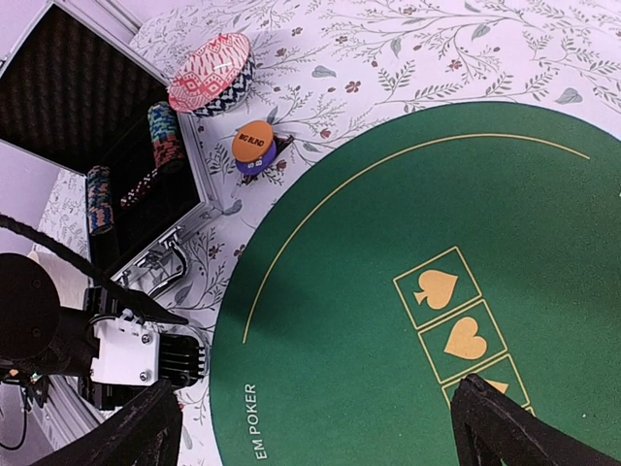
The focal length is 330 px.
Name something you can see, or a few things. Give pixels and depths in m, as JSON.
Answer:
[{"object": "flat orange disc", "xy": [252, 144], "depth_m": 0.319}, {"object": "open black case", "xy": [78, 87], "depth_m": 0.320}]

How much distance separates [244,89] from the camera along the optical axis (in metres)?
0.329

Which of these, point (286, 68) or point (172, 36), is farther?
point (172, 36)

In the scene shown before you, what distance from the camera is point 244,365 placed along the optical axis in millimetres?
274

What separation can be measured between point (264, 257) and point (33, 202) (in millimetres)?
641

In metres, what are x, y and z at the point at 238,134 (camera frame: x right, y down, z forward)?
(-0.078, -0.101, 0.332)

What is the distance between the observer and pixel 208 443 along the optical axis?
10.49 inches

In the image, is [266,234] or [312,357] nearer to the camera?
[312,357]

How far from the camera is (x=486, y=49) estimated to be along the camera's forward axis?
0.268m

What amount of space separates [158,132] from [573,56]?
1.534 feet

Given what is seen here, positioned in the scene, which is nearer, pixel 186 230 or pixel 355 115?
pixel 355 115

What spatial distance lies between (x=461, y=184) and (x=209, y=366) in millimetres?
278

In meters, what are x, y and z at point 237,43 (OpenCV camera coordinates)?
(-0.089, -0.224, 0.345)

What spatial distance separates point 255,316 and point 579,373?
27.0 cm

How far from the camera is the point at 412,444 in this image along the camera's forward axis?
0.203 metres

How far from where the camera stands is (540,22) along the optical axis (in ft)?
0.821

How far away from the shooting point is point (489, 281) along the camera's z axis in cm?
21.7

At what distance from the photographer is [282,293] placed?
279 mm
